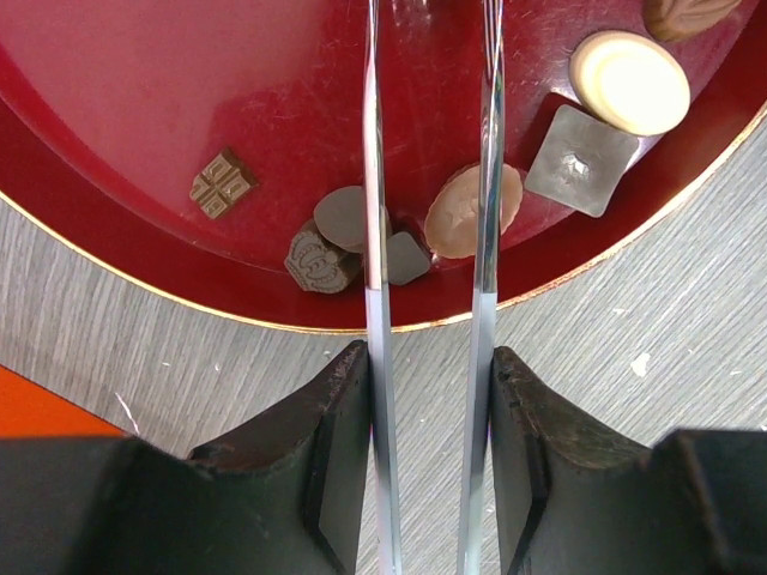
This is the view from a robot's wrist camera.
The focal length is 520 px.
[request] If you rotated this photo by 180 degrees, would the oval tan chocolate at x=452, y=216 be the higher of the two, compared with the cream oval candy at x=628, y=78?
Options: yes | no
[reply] yes
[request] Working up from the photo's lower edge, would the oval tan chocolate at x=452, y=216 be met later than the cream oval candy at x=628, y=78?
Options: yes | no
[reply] no
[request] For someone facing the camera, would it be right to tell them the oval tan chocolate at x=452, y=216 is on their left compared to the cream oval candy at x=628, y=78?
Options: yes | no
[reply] no
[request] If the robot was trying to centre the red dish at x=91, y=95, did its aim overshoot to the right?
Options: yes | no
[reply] yes
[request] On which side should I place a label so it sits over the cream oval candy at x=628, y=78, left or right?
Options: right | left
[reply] right
